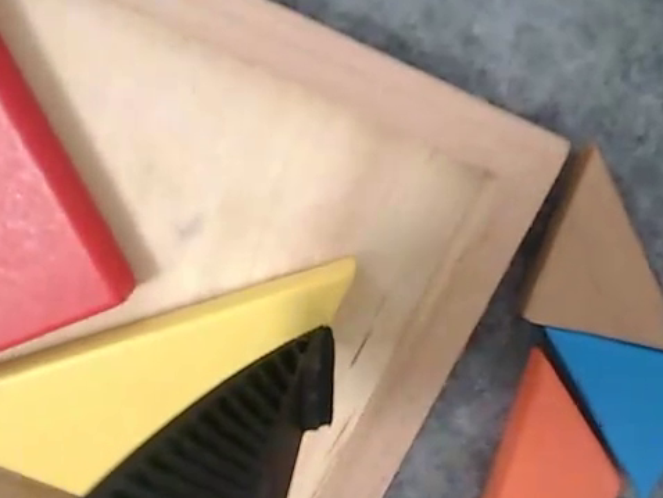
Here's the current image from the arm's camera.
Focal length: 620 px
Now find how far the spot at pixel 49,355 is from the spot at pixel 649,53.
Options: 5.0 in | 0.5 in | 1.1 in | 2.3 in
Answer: 5.0 in
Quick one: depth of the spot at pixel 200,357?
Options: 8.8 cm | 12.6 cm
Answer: 12.6 cm
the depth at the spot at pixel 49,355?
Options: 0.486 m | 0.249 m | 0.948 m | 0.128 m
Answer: 0.128 m
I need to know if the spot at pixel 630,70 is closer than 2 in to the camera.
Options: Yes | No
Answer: No
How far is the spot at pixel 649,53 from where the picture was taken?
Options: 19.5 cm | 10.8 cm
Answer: 10.8 cm
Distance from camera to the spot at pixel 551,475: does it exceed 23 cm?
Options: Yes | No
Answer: No
